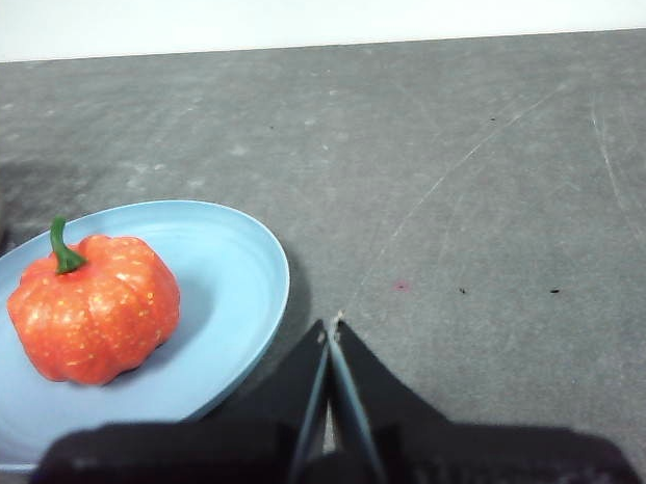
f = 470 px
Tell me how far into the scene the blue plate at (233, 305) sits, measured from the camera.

29.1 centimetres

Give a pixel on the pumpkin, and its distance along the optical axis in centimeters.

(93, 305), 22.7 centimetres

